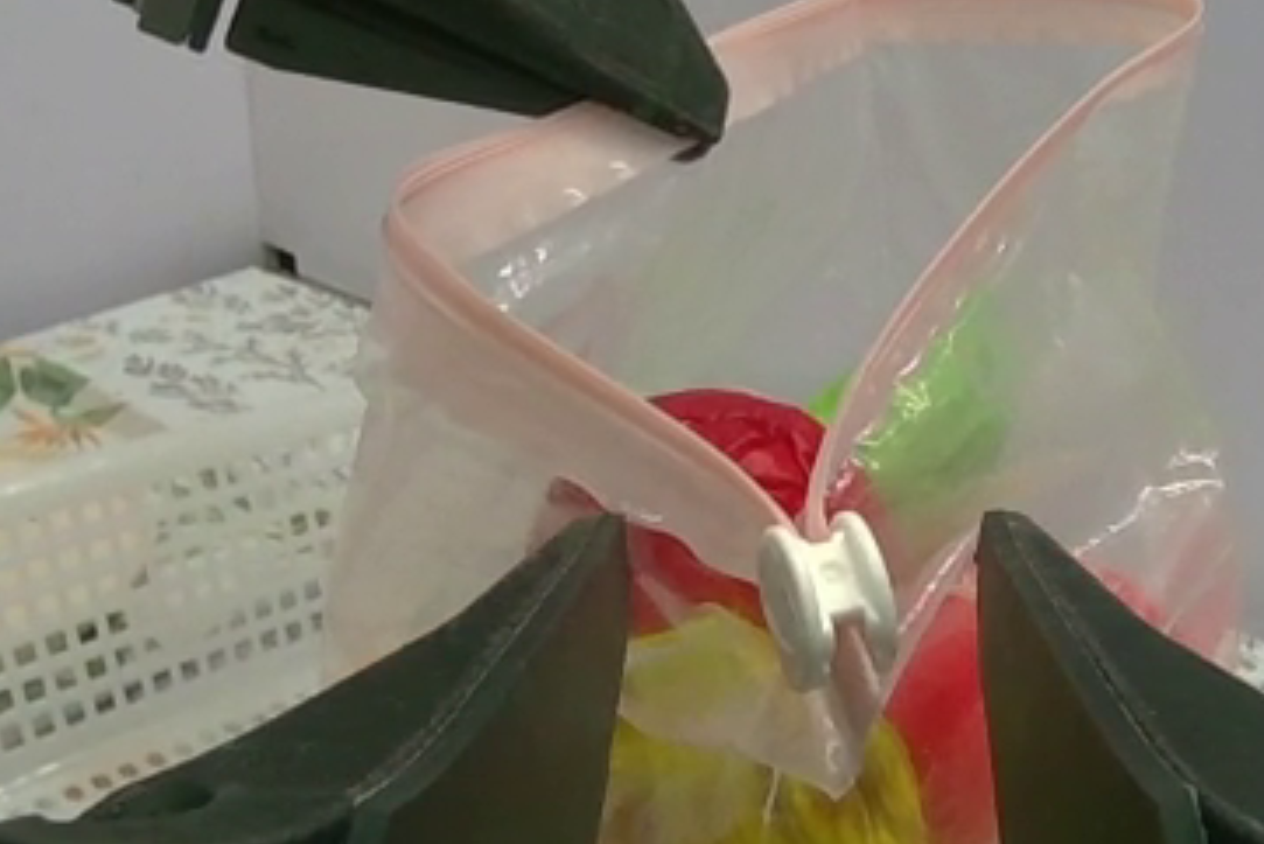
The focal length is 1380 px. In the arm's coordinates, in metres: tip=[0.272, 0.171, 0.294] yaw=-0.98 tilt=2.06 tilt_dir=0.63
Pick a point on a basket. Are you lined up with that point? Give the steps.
Basket: at (19, 649)
Spot straight below the gripper: (797, 546)
Offset right in the picture ~ -0.259 m
Offset up in the picture ~ 0.274 m (as if seen from straight overhead; perspective puts the point's pixel below the landing spot)
Picture right, in the arm's axes = (cos(yaw), sin(yaw)) = (cos(-0.98), sin(-0.98)) = (0.557, -0.830)
Picture up, in the arm's axes = (-sin(yaw), cos(yaw)) = (0.830, 0.557)
Move = offset right * picture right + offset up * picture up = -0.259 * (0.557, -0.830) + 0.274 * (0.830, 0.557) = (0.083, 0.368) m
Goal = tip + move = (0.272, 0.171) + (0.083, 0.368) = (0.355, 0.539) m
Distance to move = sqrt(0.083**2 + 0.368**2) = 0.377 m
Lined up (within 0.02 m)? 0.377 >= 0.02, so no
